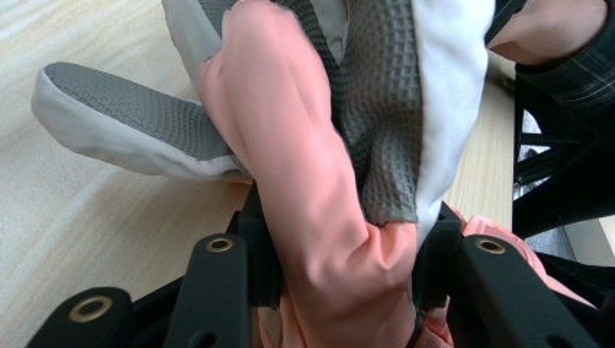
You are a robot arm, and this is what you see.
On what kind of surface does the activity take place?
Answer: A light wood-grain tabletop
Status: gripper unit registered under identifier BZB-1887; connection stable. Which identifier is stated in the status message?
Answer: BZB-1887
Say the depth of the pink fabric at 312,180. Give it in centimeters. No need to be exact.
Answer: 6 centimetres
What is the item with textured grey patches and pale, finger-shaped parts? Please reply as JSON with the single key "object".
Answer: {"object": "glove"}
quick check: point 546,193 or point 401,142 closer to cam?
Answer: point 401,142
How far off is point 386,329 from whoever took this picture (centimeters)? No need to be exact.
Answer: 7 centimetres
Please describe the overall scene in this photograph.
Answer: A close view shows black gripper jaws with brass-coloured fittings around a bunched piece of smooth pink fabric. A white and grey glove with textured patches lies against it, above a light wood-grain surface. Part of a person's hand and a dark sleeve are visible at the upper right.
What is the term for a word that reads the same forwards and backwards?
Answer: A palindrome
